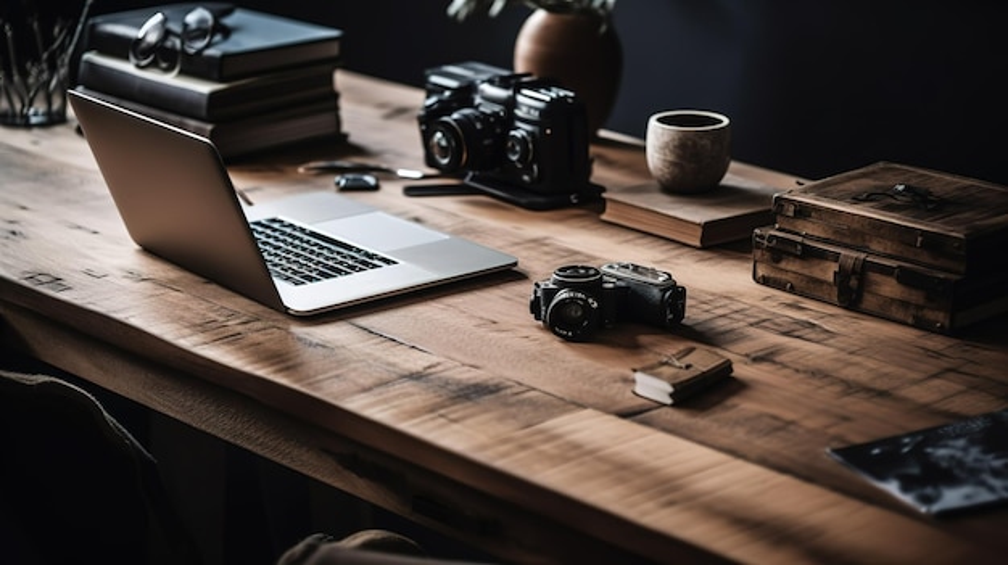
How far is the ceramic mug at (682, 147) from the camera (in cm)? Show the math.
Opposite edges: (645, 152), (730, 152)
Physical size ≈ 11.0 cm
Size in the image = 730 − 645 = 85 px
Focal length ≈ 1510 px
Distance = focal length × physical size / size in the image = 1510 × 11.0 / 85 = 195.4 cm
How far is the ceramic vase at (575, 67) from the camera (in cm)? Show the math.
Opposite edges: (592, 14), (592, 135)
Physical size ≈ 18.6 cm
Size in the image = 135 − 14 = 121 px
Distance = focal length × physical size / size in the image = 1510 × 18.6 / 121 = 232.1 cm
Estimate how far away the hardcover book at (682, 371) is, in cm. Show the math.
Opposite edges: (637, 395), (726, 356)
Physical size ≈ 9.3 cm
Size in the image = √((726 − 637)² + (395 − 356)²) = 97 px
Distance = focal length × physical size / size in the image = 1510 × 9.3 / 97 = 144.8 cm
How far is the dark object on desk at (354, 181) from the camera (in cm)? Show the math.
Opposite edges: (333, 182), (380, 181)
Physical size ≈ 6.5 cm
Size in the image = √((380 − 333)² + (182 − 181)²) = 47 px
Distance = focal length × physical size / size in the image = 1510 × 6.5 / 47 = 208.8 cm
